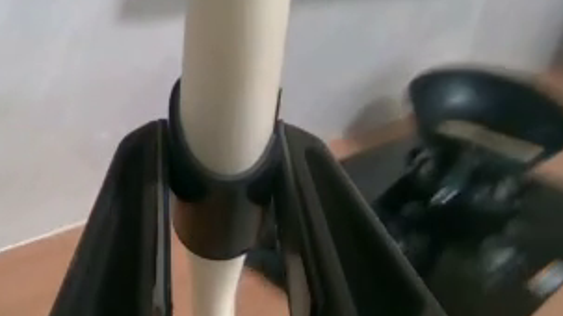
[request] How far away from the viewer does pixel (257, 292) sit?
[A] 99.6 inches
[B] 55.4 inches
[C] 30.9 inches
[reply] [C]
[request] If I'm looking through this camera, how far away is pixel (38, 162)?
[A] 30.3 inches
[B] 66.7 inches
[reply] [A]
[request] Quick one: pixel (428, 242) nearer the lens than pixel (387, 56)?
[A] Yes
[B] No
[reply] [A]
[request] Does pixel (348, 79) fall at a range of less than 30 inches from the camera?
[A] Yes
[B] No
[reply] [B]
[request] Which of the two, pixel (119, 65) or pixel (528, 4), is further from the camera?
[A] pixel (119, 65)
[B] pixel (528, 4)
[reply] [B]
